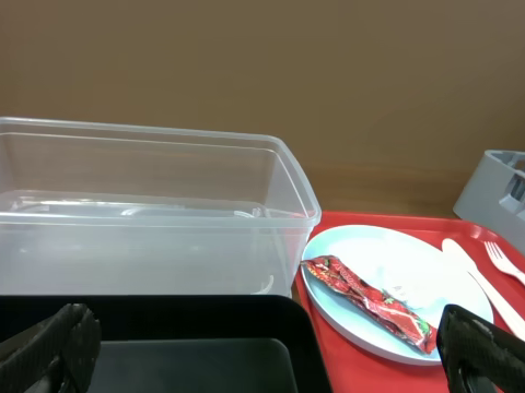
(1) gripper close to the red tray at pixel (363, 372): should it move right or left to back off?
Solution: left
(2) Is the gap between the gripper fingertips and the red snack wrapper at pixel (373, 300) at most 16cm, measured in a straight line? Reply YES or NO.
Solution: NO.
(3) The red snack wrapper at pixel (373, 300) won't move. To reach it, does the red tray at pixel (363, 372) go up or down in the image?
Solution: up
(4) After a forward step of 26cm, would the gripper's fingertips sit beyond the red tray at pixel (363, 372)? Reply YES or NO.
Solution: YES.
